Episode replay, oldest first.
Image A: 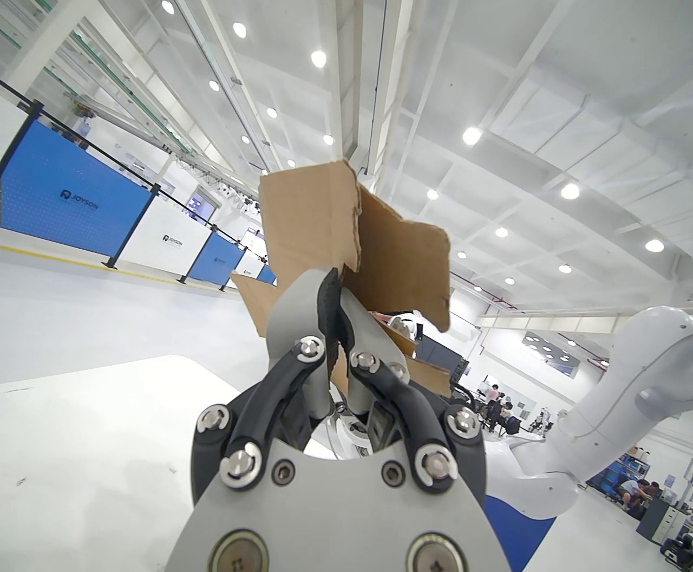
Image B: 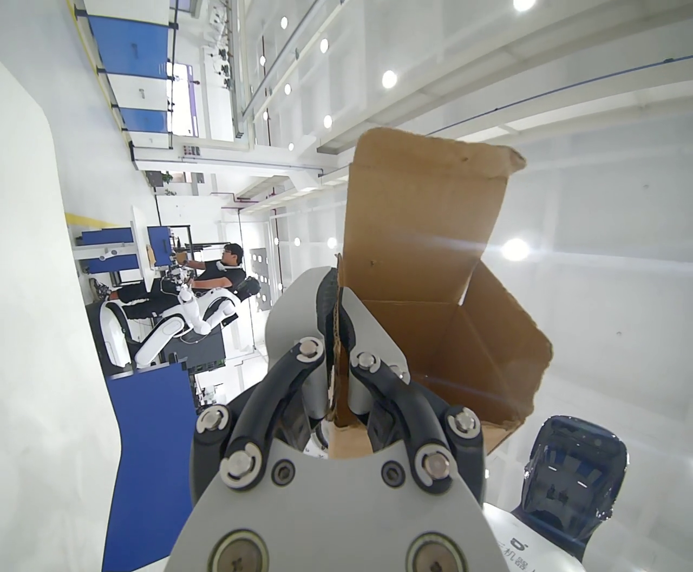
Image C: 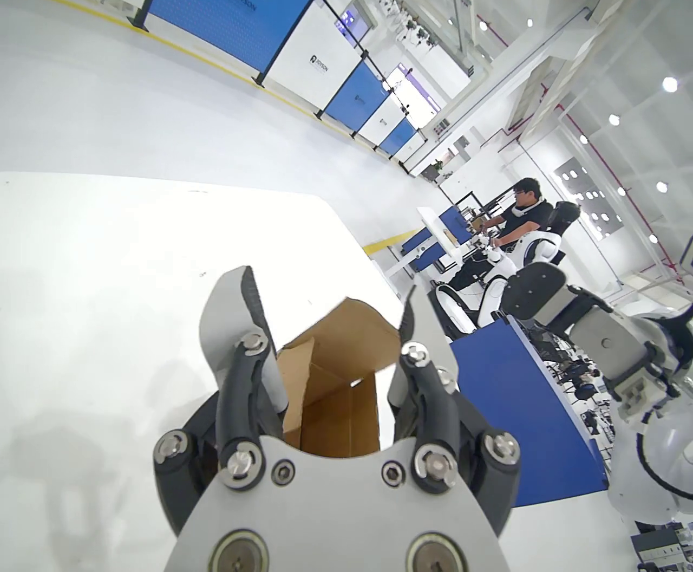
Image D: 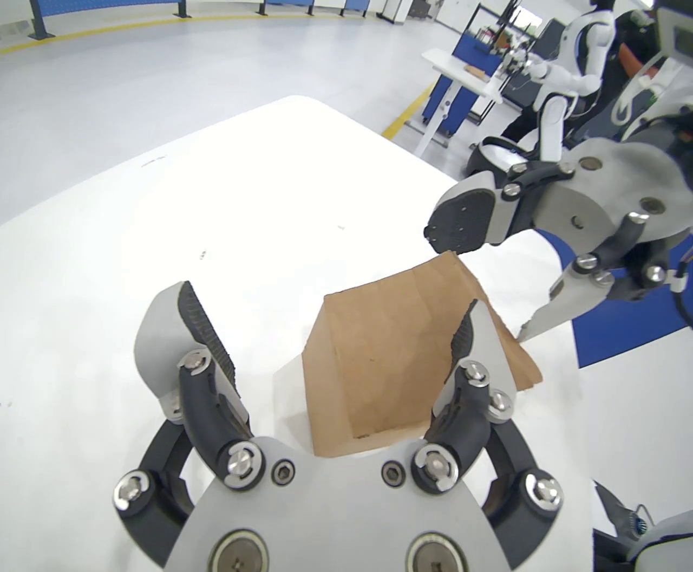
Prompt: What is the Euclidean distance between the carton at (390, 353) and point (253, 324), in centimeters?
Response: Approx. 13cm

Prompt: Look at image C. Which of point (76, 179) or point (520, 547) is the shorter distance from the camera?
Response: Point (76, 179)

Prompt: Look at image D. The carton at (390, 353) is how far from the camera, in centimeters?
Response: Approx. 13cm

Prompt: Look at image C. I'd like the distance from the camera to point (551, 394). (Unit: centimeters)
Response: Approx. 84cm

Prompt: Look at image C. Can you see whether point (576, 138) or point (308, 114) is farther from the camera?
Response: Point (576, 138)

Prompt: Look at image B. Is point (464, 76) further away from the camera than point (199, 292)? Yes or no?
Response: Yes

